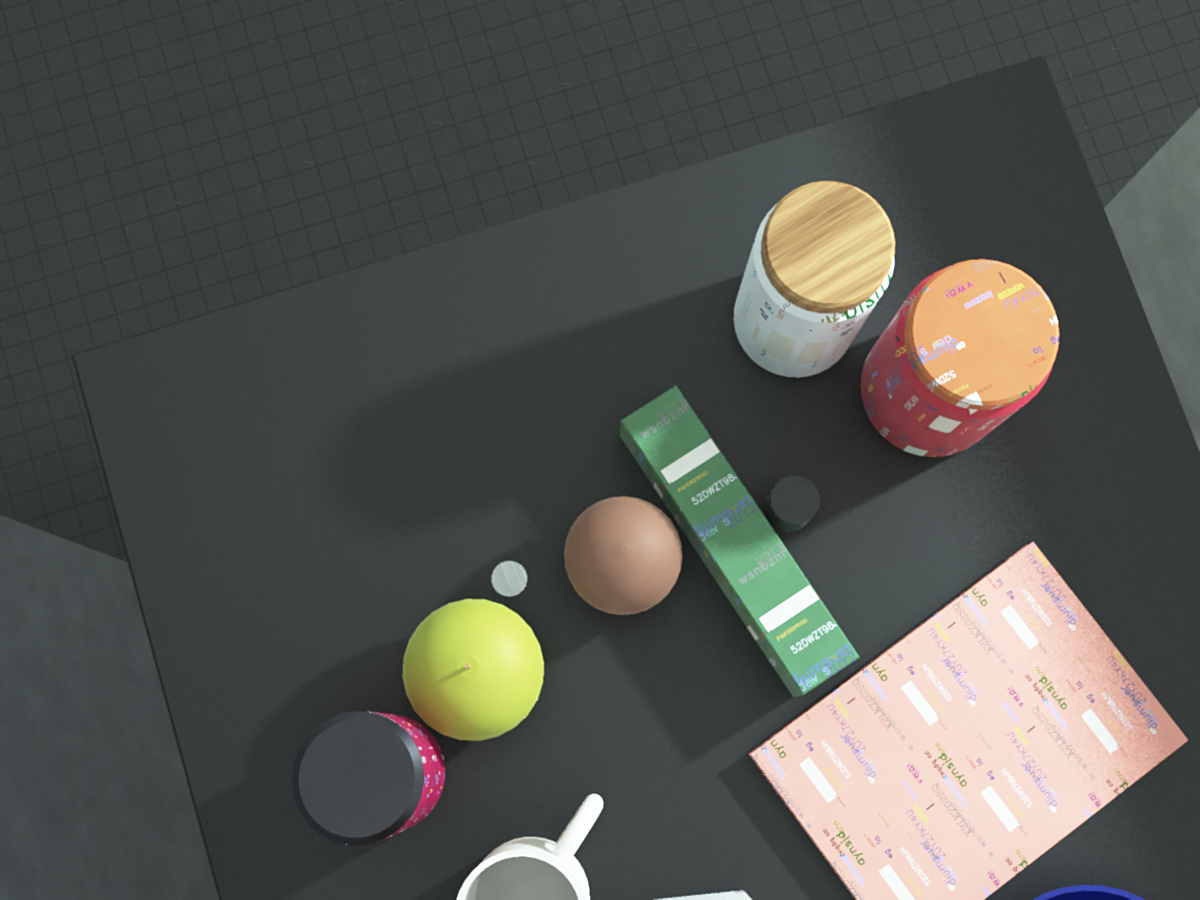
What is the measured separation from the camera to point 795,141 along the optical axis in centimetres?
99.0

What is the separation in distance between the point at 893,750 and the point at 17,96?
1.50 m

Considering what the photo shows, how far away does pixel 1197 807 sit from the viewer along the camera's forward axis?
0.92 meters

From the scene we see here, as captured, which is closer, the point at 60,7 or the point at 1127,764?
the point at 1127,764

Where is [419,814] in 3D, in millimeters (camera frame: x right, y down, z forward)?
(-95, 192, 847)

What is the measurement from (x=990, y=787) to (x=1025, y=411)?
22.2 centimetres

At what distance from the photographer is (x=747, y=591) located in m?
0.89

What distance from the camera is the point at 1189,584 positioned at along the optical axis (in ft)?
3.09

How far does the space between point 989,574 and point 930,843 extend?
15.9 centimetres

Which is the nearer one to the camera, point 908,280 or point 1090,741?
point 1090,741

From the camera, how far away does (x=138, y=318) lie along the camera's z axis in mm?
1917

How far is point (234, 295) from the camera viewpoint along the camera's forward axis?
192.2cm

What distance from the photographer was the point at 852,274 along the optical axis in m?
0.82

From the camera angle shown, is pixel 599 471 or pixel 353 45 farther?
pixel 353 45

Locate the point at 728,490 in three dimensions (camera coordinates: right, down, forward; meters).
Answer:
(0.072, 0.023, 0.904)

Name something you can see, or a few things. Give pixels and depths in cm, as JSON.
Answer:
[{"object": "box", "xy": [736, 543], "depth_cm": 89.9}, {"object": "cylinder", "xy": [791, 503], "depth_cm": 91.4}]

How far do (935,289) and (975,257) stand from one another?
0.16 meters

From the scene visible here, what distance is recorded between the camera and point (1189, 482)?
0.95m
